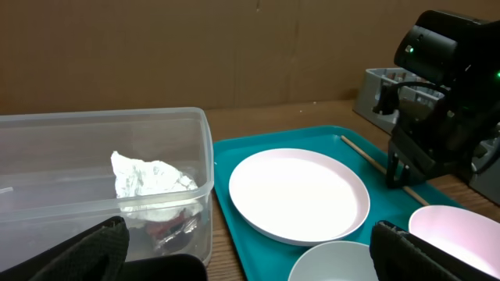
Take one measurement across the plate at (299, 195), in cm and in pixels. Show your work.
Real span ~ 18.2 cm
Opposite edges: (230, 197), (369, 197)
Span in the image = 369 - 230 = 139 px
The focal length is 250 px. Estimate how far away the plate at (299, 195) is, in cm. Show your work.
Depth = focal length * real span / span in the image = 250 * 18.2 / 139 = 32.7 cm
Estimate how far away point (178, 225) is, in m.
0.225
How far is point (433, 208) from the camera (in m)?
0.281
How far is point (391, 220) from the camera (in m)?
0.324
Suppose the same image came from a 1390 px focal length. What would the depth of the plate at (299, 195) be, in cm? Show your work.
Depth = focal length * real span / span in the image = 1390 * 18.2 / 139 = 182.0 cm
